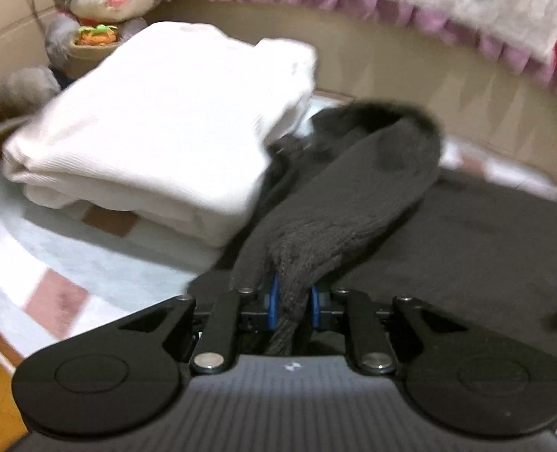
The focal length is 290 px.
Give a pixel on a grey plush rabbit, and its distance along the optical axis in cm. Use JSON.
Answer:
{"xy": [111, 4], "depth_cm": 28.1}

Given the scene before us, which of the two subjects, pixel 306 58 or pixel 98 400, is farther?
pixel 306 58

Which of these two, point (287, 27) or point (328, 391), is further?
point (287, 27)

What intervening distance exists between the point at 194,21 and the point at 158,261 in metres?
0.491

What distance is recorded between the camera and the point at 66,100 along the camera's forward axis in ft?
0.558

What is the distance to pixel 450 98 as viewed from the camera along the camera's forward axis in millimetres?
414

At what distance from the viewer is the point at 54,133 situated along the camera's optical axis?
155mm

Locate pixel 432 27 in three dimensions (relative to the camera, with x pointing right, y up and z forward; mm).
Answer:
(252, 324, 333)

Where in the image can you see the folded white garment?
(165, 134)

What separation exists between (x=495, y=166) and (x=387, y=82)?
0.245 meters

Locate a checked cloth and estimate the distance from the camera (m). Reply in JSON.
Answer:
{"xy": [57, 273], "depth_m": 0.190}

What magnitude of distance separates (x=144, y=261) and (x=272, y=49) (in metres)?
0.295

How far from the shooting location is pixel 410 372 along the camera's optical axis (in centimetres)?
5.5

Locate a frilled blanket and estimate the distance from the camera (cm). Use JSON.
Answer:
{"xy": [460, 16], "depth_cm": 28.8}

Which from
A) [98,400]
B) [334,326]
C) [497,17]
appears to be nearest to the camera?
[98,400]

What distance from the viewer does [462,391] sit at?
0.147 ft

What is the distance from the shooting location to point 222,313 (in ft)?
0.283

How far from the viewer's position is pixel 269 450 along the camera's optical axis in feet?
0.127

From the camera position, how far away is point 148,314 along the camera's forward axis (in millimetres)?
83

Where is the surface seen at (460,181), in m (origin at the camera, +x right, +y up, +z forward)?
(0.208, 0.049, 0.277)

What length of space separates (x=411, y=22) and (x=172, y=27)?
374 millimetres
